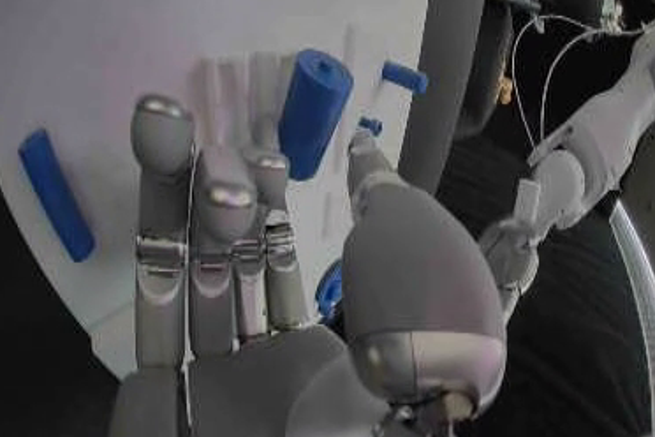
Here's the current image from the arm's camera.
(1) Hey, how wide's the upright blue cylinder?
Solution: 3.1 cm.
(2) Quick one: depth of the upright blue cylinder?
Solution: 12.4 cm.
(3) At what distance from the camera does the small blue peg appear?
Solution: 19.0 cm.
